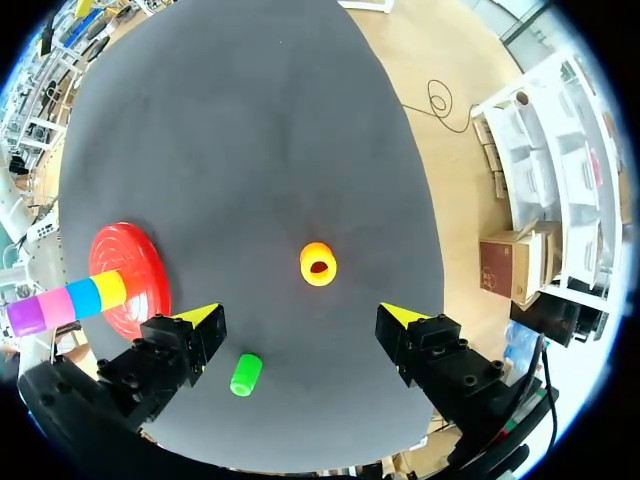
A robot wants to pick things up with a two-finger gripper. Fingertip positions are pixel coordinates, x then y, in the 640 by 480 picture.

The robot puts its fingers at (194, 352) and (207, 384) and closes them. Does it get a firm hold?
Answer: No

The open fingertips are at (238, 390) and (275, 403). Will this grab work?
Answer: No

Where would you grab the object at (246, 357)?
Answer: [[228, 364], [266, 380]]

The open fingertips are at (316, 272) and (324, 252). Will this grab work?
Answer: No

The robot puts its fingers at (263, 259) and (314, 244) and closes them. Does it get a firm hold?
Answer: No

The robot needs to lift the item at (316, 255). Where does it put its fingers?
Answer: [[292, 264], [344, 257]]

